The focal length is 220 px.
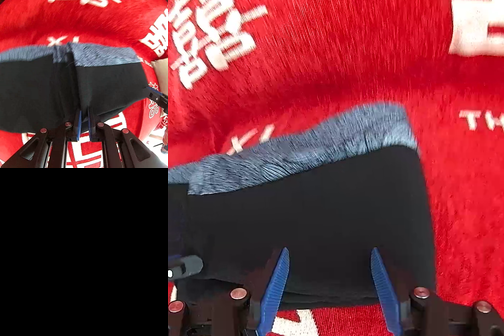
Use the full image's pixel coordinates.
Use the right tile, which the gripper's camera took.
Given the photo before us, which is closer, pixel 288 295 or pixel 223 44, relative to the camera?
pixel 288 295

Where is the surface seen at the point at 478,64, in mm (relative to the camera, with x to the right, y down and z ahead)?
(164, -126, 195)

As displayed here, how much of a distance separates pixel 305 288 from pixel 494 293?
0.16m

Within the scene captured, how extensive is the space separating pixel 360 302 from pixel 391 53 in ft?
0.79

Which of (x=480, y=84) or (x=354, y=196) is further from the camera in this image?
(x=480, y=84)

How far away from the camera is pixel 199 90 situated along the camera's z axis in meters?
0.26

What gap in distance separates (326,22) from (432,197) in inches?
7.78

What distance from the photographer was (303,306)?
0.522ft

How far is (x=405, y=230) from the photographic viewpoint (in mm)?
148

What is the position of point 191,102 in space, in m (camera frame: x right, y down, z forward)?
(-0.225, -0.111, 0.283)

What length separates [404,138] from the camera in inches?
7.11

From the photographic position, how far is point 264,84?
26.2 centimetres

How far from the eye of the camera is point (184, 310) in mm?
53

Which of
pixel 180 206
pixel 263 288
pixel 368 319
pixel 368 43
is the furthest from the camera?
pixel 180 206

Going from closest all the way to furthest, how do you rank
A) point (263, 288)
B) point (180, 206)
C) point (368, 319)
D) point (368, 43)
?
point (263, 288) < point (368, 319) < point (368, 43) < point (180, 206)

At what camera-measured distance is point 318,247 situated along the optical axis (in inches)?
6.20

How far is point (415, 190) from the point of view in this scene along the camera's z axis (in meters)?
0.16

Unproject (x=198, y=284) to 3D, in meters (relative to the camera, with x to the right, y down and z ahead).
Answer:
(-0.154, 0.125, 0.184)

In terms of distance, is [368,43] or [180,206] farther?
[180,206]

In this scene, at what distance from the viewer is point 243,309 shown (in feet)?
0.21

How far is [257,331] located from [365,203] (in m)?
0.12

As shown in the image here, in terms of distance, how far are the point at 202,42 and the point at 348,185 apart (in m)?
0.25

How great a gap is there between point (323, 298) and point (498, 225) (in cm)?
16.7
